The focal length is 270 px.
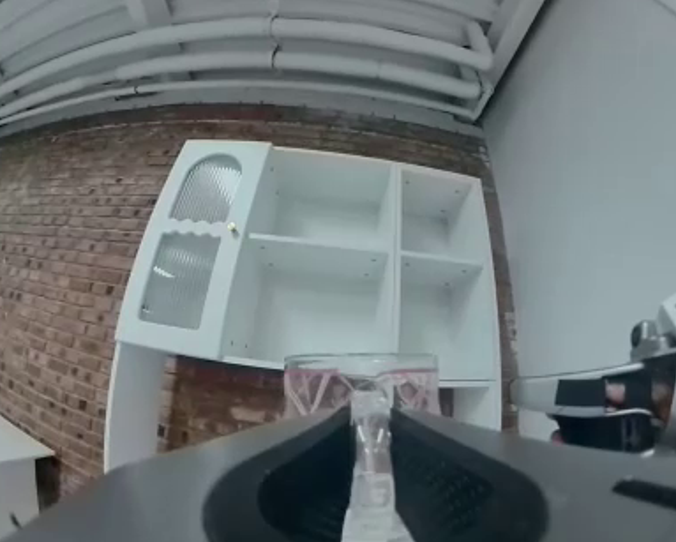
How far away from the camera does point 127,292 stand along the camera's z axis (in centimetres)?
62.1

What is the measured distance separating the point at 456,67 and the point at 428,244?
3.413ft

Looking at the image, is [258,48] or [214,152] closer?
[214,152]

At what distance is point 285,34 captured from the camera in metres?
0.937

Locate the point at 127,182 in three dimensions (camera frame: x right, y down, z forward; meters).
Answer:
(-1.050, -0.436, 1.137)

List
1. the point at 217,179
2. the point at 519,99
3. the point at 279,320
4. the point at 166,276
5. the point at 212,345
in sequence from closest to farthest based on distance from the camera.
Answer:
the point at 212,345 → the point at 166,276 → the point at 217,179 → the point at 279,320 → the point at 519,99

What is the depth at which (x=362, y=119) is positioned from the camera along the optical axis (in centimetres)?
133.5

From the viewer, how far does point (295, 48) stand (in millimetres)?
1074

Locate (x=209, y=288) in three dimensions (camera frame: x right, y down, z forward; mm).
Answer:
(-316, 42, 630)

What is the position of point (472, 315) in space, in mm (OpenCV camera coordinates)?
(406, 135, 742)

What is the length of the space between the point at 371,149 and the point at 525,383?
1.296 meters

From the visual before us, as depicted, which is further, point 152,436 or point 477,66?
point 477,66

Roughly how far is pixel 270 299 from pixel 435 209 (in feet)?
2.276

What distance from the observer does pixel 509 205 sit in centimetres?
111.2

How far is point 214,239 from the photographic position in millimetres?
685

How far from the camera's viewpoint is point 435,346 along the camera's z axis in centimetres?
85.3

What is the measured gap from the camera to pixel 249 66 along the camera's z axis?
42.76 inches

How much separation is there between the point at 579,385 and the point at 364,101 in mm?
1628

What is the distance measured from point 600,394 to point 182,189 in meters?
0.954

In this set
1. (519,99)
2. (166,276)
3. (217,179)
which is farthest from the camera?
(519,99)

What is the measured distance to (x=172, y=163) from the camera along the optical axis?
118.1cm

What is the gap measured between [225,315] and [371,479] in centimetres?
58.2

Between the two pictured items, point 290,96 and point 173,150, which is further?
point 290,96
